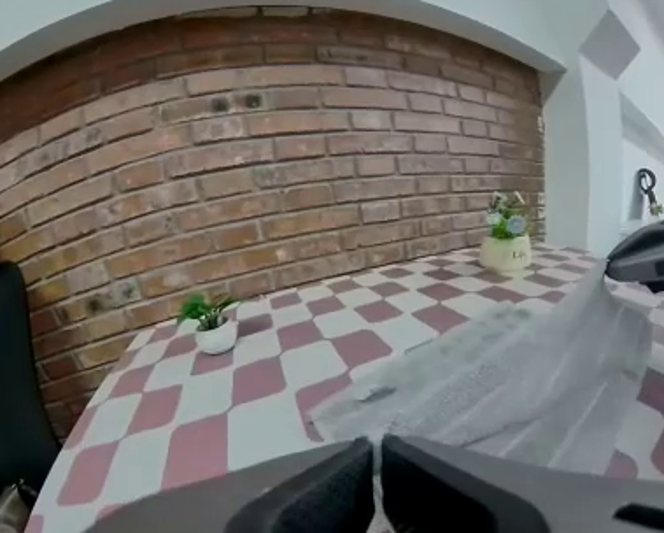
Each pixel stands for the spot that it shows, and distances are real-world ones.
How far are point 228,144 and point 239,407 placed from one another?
21.12 inches

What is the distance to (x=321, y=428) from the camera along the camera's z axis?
0.681 feet

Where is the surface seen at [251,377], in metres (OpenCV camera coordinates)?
(-0.104, 0.136, 0.310)

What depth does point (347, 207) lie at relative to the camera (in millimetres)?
669

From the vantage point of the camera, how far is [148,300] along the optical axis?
562 mm

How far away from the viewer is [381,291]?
0.529 metres

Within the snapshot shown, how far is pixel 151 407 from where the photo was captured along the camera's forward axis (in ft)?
0.898

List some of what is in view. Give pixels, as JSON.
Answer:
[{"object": "towel", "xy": [507, 370]}]

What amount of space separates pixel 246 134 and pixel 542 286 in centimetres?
69.8

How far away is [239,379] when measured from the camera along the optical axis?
0.310 meters

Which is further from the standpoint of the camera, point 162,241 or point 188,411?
point 162,241

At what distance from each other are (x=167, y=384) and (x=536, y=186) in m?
1.278

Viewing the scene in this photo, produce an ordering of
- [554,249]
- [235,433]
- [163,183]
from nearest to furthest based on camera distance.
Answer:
1. [235,433]
2. [163,183]
3. [554,249]

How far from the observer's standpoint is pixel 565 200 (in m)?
0.808

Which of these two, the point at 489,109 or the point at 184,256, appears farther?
the point at 489,109

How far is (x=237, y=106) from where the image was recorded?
1.822 ft

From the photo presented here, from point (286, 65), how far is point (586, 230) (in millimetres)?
1124

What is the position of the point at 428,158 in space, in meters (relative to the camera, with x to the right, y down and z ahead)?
(0.267, -0.316, 0.711)
